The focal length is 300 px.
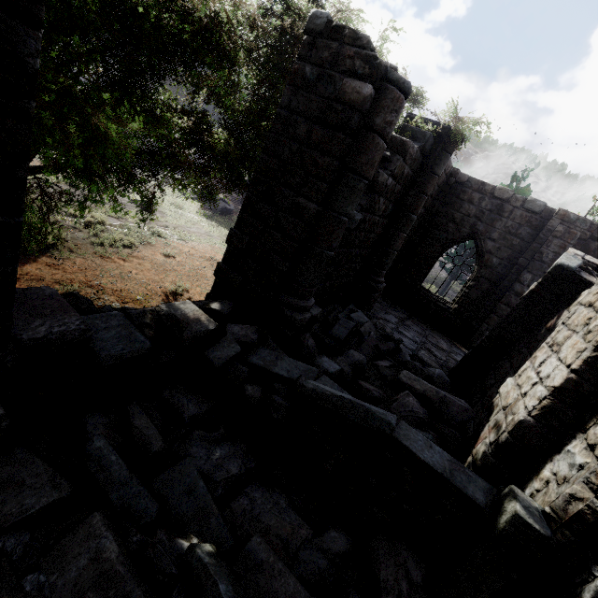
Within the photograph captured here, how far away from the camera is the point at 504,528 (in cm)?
263

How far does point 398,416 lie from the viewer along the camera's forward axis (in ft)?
15.2

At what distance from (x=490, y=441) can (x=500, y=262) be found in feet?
33.9

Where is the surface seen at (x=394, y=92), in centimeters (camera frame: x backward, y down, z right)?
(-415, -287, 133)

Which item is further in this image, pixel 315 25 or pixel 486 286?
pixel 486 286

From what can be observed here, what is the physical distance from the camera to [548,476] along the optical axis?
10.2 ft

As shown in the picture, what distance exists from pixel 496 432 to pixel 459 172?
37.6 ft

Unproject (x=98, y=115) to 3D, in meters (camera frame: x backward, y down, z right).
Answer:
(-2.71, -1.67, -1.82)

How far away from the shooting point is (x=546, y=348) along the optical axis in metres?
4.13

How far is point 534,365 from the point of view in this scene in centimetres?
410

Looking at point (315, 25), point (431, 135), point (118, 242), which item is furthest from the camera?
point (118, 242)

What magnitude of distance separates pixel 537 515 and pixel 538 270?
1100cm

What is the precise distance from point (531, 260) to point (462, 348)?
13.4 ft

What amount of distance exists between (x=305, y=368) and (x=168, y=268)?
6.68m

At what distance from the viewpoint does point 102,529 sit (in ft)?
6.77

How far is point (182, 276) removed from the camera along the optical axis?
30.7ft

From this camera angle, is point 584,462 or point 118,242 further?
point 118,242

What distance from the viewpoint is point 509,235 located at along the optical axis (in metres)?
11.7

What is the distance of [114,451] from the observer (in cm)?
274

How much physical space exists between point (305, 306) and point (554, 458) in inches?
146

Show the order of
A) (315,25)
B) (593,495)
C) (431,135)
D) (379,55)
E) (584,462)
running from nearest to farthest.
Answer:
(593,495) < (584,462) < (315,25) < (379,55) < (431,135)

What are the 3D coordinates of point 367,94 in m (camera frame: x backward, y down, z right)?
(-3.93, -2.69, 0.90)

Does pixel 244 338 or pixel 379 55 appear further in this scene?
pixel 379 55
